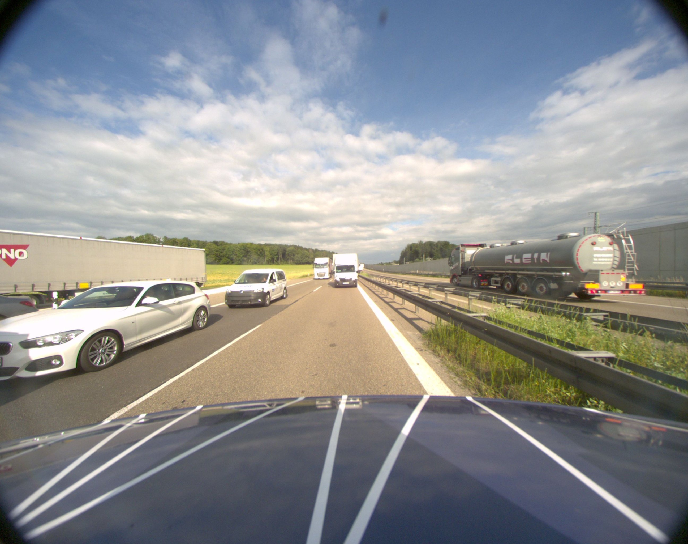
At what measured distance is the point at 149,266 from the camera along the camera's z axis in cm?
1843

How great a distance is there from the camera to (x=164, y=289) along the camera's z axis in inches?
228

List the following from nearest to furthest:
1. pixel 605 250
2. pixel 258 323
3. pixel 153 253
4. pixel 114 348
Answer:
pixel 114 348, pixel 258 323, pixel 605 250, pixel 153 253

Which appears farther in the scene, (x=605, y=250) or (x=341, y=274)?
(x=341, y=274)

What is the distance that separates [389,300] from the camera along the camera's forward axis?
12541mm

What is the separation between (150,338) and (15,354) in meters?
1.80

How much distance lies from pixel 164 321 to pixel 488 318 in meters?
6.76

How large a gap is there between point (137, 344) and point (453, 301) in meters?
12.4

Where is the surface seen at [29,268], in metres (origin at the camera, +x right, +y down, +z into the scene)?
(-16.55, -0.30, 12.64)

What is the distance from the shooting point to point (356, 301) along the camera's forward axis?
12.9 metres

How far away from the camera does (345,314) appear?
9.29m

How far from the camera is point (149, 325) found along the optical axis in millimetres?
4940

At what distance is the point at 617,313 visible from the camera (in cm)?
911

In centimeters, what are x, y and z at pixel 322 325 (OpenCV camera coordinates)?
(-72, 155, 739)

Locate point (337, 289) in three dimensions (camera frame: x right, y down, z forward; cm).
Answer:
(-68, 127, 2065)

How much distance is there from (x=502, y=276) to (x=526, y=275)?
284cm

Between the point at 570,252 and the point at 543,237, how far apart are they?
2598 mm

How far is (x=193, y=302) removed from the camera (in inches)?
254

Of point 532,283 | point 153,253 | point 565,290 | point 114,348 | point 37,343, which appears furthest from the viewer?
point 153,253

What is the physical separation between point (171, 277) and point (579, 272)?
87.8 feet

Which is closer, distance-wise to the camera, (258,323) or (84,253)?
(258,323)

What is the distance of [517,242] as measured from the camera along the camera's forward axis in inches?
631

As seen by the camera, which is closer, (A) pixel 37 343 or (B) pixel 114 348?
(A) pixel 37 343
